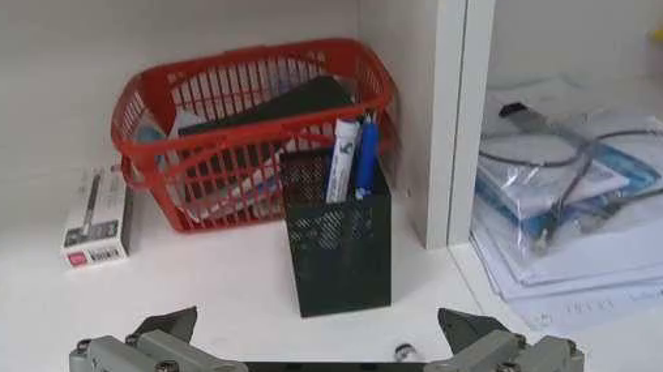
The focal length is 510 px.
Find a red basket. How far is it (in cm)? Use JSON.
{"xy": [253, 127], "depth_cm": 40.9}
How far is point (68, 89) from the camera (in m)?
0.556
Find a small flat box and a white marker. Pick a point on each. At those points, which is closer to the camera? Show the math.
Small flat box: at (98, 218), depth ≈ 49.2 cm
White marker: at (341, 159), depth ≈ 37.0 cm
Compare the depths: 37.0 < 49.2
Closer: white marker
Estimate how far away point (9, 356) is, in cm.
40.0
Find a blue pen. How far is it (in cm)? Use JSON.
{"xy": [368, 157], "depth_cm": 36.7}
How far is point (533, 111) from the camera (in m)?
0.531
